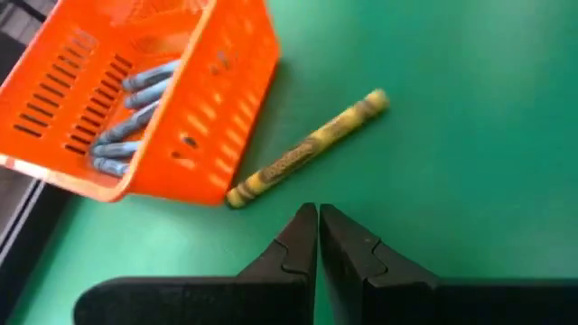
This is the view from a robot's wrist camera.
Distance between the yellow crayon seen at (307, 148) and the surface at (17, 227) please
19 centimeters.

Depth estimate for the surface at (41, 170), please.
10 centimeters.

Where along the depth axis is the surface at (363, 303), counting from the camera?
6 centimeters.

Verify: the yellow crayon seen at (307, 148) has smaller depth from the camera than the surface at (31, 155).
Yes.

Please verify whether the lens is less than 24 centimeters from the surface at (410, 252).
Yes.

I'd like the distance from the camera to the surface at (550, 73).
10 centimeters.

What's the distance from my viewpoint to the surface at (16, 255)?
18 centimeters.

